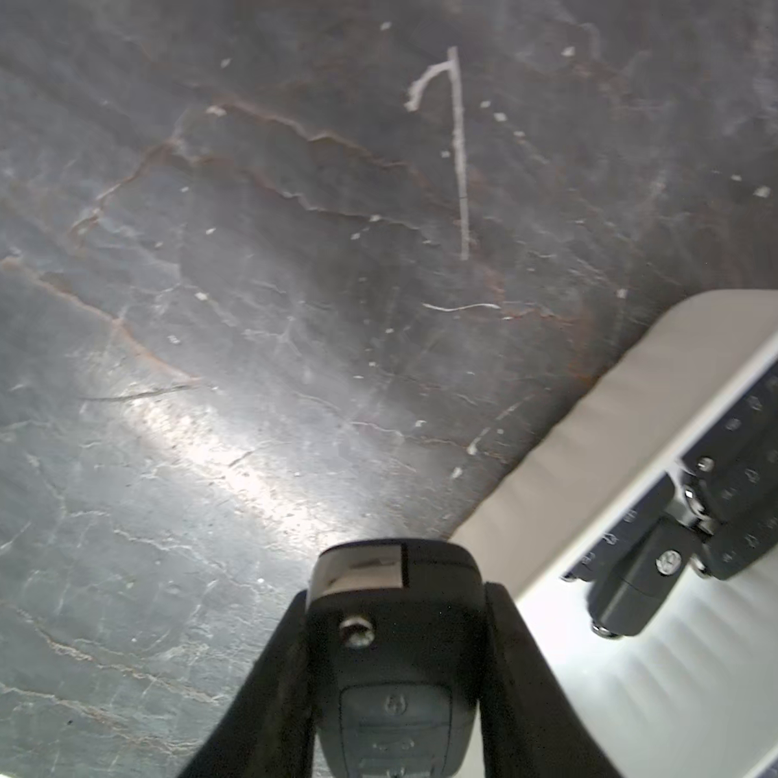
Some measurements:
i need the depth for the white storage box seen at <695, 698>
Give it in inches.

approx. 8.6 in

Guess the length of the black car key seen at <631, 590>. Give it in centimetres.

approx. 6.7 cm

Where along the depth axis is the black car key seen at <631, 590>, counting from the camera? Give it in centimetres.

approx. 21.4 cm

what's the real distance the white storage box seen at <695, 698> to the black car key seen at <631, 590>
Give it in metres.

approx. 0.064 m

